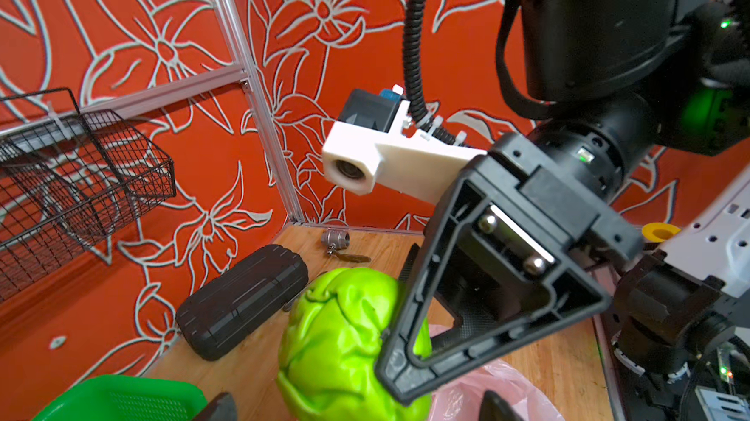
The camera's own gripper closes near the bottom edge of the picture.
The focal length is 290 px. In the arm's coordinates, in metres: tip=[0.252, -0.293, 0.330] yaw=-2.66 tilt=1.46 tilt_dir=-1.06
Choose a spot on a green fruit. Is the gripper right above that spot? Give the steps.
Green fruit: pixel (338, 360)
Where the gripper would land: (356, 415)
Offset right in the image ≈ -0.004 m
Offset up in the image ≈ 0.012 m
Image right, in the arm's axes = (cos(yaw), sin(yaw)) = (cos(-2.66), sin(-2.66)) = (-0.886, -0.463)
Image up, in the arm's axes = (-sin(yaw), cos(yaw)) = (0.463, -0.886)
Move = offset right * image right + offset up * image up = -0.004 * (-0.886, -0.463) + 0.012 * (0.463, -0.886) = (0.009, -0.009) m
Goal = tip + move = (0.252, -0.293) + (0.009, -0.009) = (0.261, -0.302) m
Length of the move = sqrt(0.009^2 + (-0.009)^2) = 0.013 m
Lined up (within 0.02 m)? 0.013 < 0.02, so yes
